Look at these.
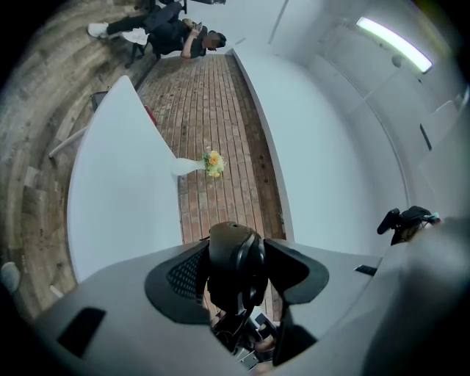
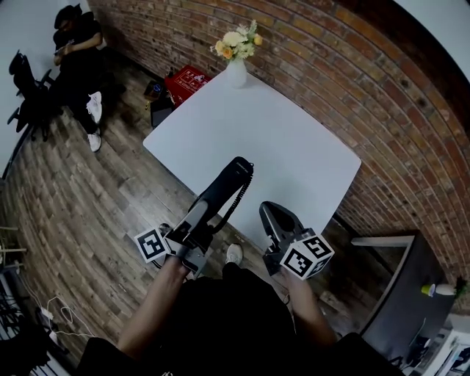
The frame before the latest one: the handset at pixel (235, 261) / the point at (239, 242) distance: 1.6 centimeters
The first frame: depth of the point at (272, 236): 71.2 centimeters
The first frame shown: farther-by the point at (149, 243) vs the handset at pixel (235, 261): 20.9 centimeters
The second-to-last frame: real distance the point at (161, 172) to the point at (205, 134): 49.1 centimeters
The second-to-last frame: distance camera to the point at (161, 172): 45.7 centimeters
